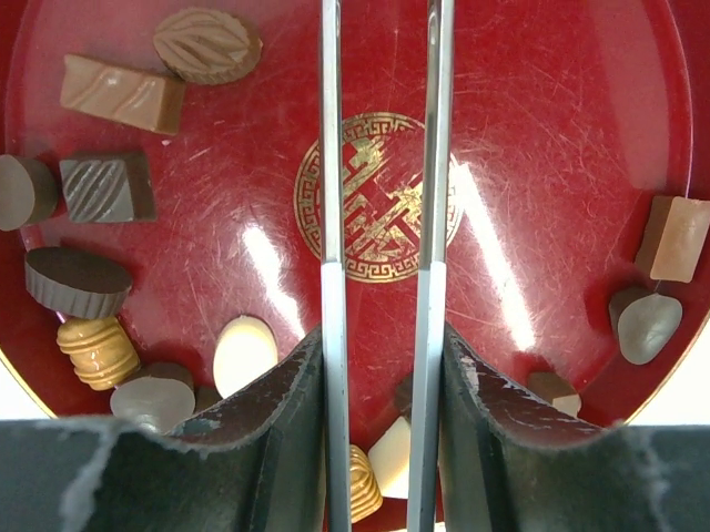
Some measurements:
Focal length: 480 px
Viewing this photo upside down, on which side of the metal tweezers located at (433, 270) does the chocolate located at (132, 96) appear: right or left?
right

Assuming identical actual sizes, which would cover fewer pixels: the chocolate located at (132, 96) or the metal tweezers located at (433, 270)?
the chocolate

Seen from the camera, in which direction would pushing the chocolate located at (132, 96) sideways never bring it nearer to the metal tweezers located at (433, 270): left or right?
left

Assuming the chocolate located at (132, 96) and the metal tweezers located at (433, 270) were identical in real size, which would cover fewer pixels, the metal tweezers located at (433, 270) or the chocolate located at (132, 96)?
the chocolate

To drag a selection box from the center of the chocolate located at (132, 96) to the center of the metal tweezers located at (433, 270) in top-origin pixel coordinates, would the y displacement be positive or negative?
positive

